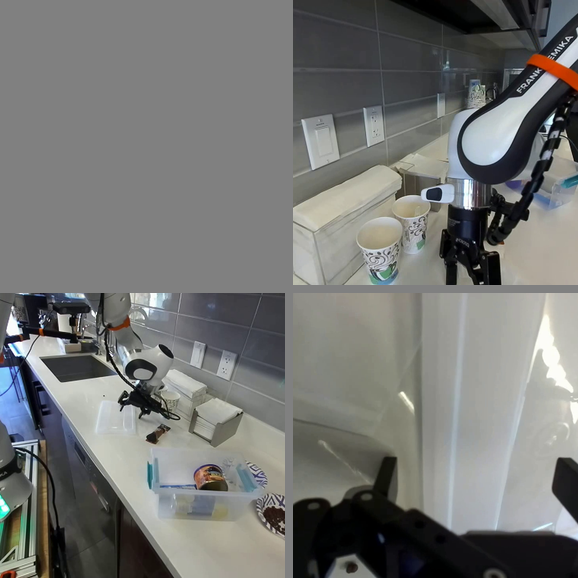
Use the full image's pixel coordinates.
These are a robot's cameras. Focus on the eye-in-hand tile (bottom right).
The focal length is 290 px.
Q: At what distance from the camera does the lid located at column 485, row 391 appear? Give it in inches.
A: 6.2 inches
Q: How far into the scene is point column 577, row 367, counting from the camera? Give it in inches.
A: 6.9 inches
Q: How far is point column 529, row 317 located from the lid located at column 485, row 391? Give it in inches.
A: 1.6 inches
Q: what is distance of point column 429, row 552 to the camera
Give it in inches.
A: 3.1 inches
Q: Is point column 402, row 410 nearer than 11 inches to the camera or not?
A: yes
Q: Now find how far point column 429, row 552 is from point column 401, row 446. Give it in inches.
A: 3.2 inches
